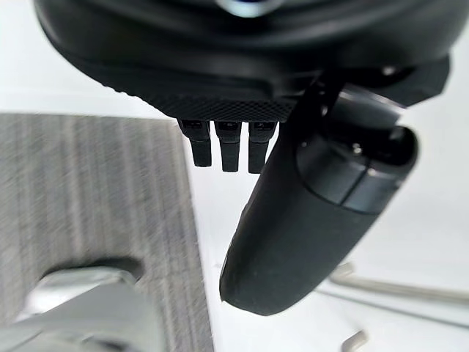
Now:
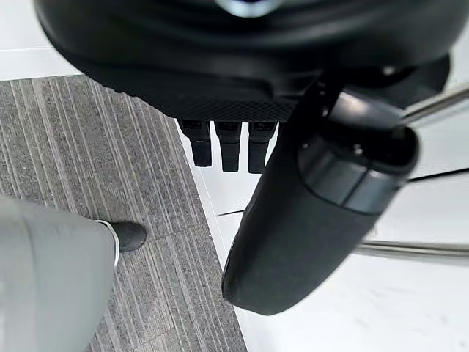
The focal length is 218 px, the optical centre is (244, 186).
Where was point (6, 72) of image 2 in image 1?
[42, 106]
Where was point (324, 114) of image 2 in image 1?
on the gripper
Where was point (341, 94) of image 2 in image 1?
on the gripper
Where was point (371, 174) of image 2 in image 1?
on the gripper
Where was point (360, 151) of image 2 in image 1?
on the gripper
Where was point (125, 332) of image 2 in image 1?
out of view
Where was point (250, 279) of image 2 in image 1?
on the gripper
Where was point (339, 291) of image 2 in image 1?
out of view
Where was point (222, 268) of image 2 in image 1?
[210, 317]
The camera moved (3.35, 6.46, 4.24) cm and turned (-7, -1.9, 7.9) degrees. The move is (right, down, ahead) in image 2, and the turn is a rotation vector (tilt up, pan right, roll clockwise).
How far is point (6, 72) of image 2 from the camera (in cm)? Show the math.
Match in image 1: (42, 106)
Lens distortion: too large to triangulate
Estimated depth ≈ 45.2 cm
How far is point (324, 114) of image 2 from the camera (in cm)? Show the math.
Match in image 1: it moves with the camera, so can't triangulate
Estimated depth ≈ 4.3 cm
